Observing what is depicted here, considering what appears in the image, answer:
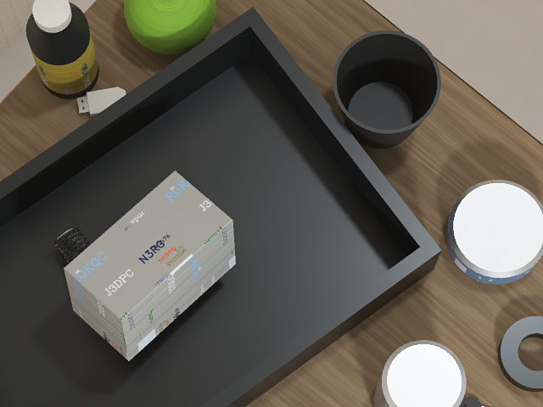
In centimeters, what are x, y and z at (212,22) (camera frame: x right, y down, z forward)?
(-5.0, -15.5, 170.3)

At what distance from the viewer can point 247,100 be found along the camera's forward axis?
1.73 m

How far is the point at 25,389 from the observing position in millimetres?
1664

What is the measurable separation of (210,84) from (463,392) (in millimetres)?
369

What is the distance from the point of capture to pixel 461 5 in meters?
2.74

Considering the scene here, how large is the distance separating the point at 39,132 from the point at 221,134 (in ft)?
0.52

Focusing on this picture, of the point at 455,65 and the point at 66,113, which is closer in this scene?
the point at 66,113

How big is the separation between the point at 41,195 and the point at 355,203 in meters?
0.27

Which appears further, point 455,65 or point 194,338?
point 455,65

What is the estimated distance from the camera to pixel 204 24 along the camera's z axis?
1691 millimetres

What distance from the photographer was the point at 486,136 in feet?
5.65

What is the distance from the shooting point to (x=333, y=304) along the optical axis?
5.522ft

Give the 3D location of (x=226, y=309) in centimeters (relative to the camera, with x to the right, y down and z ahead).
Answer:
(-3.8, 8.9, 168.2)

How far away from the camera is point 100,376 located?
5.470ft

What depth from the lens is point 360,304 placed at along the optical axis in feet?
5.28

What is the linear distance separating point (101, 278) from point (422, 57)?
1.082 ft
